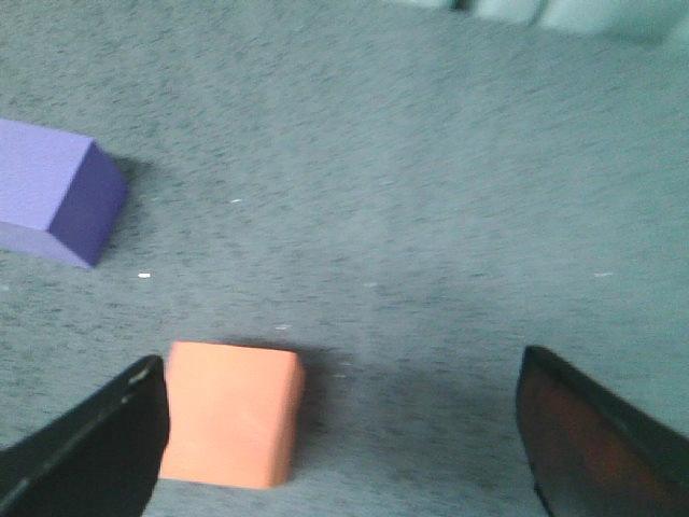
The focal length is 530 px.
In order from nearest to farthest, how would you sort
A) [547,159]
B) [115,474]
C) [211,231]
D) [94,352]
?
[115,474] < [94,352] < [211,231] < [547,159]

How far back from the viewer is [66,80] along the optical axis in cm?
39.5

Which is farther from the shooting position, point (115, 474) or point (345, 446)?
point (345, 446)

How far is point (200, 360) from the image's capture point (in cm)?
25.5

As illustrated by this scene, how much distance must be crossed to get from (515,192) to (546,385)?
0.280 m

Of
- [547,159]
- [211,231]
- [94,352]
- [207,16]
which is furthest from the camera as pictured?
[207,16]

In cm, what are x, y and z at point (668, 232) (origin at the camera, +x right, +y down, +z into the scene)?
(21.4, -0.9, 35.1)

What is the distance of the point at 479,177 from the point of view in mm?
366

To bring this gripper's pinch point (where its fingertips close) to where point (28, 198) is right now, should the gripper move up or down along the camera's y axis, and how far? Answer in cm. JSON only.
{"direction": "up", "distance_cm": 5.7}

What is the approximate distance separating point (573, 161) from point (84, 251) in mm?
326

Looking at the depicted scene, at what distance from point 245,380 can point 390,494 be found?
0.353 feet

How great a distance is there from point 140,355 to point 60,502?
10.20 inches

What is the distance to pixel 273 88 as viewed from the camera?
394 millimetres

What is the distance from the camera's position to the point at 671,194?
14.23 inches

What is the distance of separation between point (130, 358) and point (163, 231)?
8.3 centimetres

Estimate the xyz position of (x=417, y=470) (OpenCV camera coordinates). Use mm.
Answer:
(42, 123, 293)

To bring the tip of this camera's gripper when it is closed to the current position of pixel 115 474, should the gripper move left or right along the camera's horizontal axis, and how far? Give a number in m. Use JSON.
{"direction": "left", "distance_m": 0.041}

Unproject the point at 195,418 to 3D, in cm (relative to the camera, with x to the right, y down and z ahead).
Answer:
(-6.7, 7.9, 24.5)

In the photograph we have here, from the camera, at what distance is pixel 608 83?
397 mm

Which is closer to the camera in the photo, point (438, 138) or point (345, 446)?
point (345, 446)

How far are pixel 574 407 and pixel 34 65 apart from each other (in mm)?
441

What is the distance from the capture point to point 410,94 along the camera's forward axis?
1.289 ft

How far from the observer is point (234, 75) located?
39.8 cm

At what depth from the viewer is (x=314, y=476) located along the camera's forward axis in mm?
291

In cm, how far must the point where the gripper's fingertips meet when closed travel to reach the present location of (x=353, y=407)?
19.9

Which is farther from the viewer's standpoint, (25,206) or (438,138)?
(438,138)

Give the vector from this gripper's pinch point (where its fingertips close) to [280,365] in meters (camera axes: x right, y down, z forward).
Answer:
(-0.032, 0.025, 0.138)
